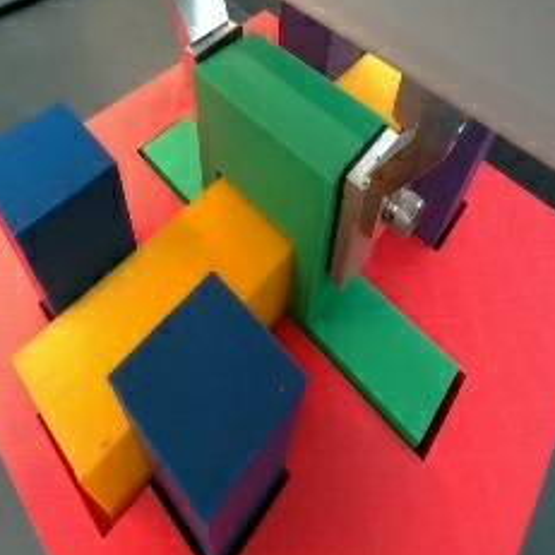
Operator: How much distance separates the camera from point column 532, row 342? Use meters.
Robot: 0.154 m.
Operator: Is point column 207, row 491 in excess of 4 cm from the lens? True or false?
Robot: True.
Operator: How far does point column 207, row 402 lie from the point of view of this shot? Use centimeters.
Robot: 7.3 cm.
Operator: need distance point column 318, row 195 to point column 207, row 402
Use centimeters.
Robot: 5.6 cm.
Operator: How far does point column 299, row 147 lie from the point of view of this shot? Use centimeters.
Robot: 10.9 cm.
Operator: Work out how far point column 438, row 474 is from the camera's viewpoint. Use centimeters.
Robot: 12.7 cm.
